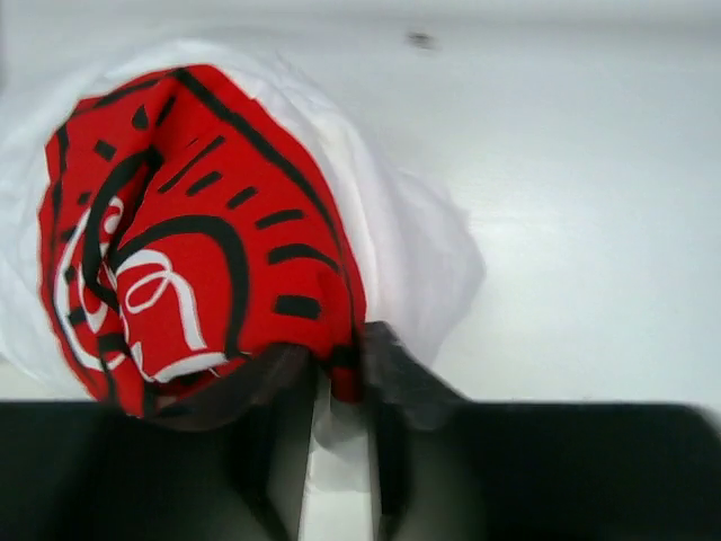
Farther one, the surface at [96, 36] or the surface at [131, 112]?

surface at [96, 36]

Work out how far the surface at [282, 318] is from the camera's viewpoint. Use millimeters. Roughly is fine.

123

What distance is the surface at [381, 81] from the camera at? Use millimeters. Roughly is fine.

328

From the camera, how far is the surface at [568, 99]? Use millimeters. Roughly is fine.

342

